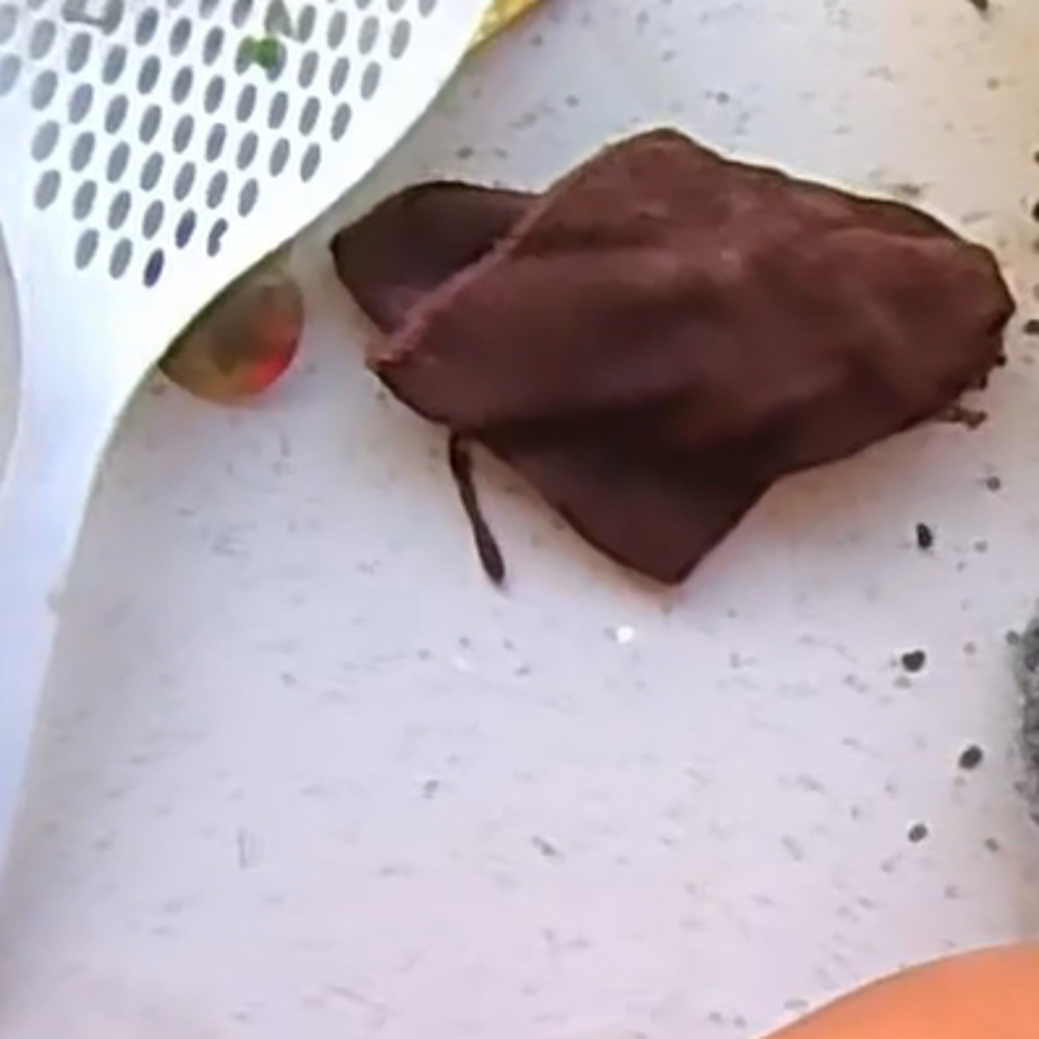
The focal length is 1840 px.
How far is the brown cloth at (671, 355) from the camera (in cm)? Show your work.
Edge pixels: (345, 287), (1010, 291)
True span ~ 15.6 cm
Span in pixels = sqrt((1010 - 345)**2 + (291 - 287)**2) = 665 px
Depth = focal length * true span / span in pixels = 1840 * 15.6 / 665 = 43.2 cm
